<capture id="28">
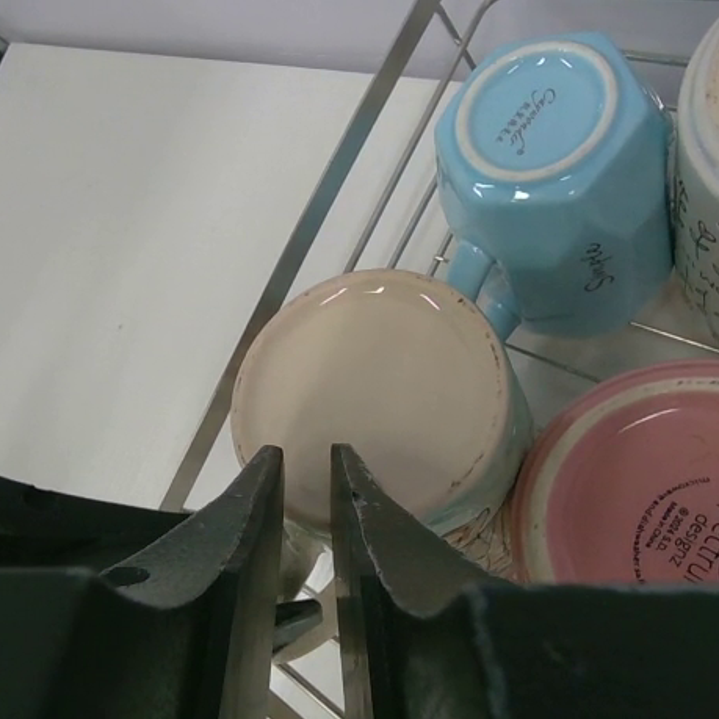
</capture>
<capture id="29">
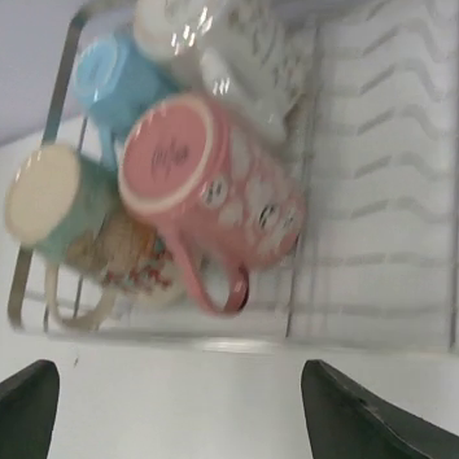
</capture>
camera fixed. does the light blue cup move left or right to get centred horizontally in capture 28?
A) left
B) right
A
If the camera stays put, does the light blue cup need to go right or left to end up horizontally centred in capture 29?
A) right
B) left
A
